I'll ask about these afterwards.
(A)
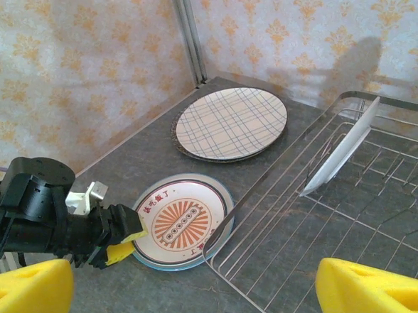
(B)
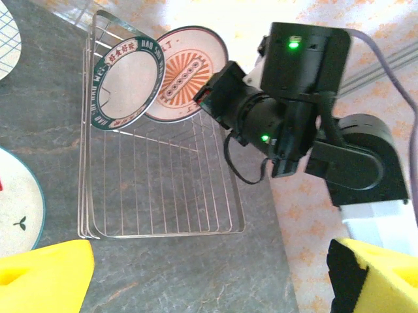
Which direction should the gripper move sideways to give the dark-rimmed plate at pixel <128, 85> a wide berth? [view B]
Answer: Right
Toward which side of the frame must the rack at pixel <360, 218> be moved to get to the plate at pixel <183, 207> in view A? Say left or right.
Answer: Left
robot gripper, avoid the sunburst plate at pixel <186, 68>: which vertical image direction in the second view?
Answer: Down
